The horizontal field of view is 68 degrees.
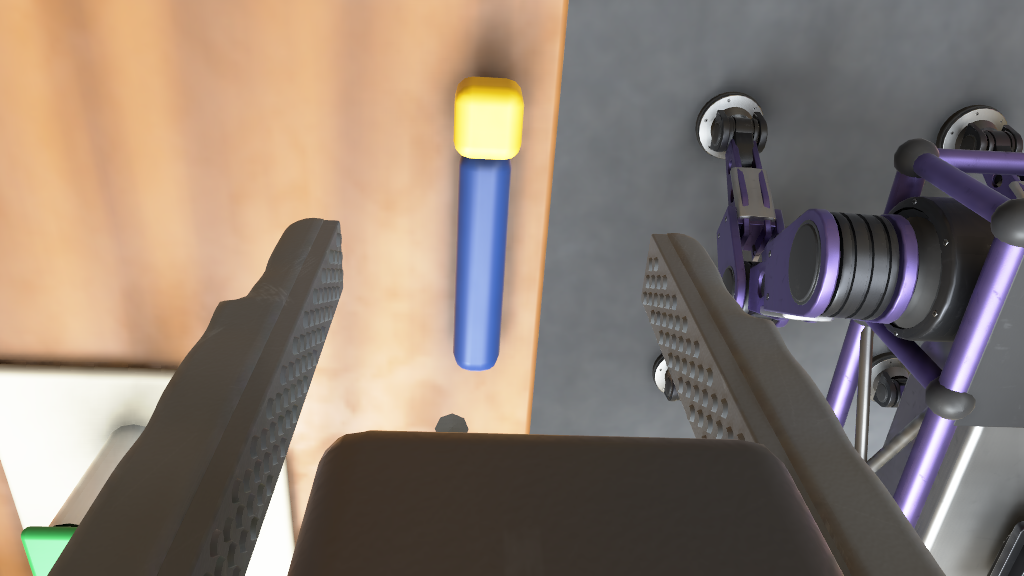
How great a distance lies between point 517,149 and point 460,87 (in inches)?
1.13

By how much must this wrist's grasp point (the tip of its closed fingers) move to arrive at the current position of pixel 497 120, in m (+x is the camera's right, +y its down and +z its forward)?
(-0.001, -0.051, 0.089)

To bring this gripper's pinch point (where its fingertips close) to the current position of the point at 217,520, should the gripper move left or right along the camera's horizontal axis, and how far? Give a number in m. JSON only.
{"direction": "left", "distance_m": 0.030}

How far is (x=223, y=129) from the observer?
287mm

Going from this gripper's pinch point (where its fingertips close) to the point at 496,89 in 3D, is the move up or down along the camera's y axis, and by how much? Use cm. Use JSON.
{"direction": "up", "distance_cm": 6.1}

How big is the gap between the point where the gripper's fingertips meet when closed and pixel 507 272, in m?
0.15

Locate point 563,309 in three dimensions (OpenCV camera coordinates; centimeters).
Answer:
(8.1, 3.4, 119.3)

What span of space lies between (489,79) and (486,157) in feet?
0.09

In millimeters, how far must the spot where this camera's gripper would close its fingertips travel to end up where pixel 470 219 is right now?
123

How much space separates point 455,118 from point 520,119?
0.88 inches

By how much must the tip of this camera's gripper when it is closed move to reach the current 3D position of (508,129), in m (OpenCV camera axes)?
(0.002, -0.048, 0.091)

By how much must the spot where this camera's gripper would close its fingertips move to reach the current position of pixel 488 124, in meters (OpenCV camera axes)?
(-0.004, -0.050, 0.090)

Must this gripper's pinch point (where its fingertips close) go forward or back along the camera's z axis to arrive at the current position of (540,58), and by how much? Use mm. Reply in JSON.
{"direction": "forward", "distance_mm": 111}

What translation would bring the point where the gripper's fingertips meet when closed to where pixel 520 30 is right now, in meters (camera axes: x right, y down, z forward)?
(0.007, -0.087, 0.106)

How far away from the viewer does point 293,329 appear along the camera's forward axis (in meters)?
0.12

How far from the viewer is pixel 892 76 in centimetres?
104.0

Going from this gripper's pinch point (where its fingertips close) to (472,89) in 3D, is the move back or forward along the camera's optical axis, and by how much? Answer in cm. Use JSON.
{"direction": "forward", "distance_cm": 8.7}

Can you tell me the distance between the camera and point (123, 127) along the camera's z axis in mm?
286

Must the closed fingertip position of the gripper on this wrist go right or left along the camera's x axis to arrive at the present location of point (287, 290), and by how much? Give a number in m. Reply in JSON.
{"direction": "left", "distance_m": 0.035}

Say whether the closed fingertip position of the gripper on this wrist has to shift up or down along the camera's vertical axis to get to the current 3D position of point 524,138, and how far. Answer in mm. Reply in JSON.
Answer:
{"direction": "up", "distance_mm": 52}
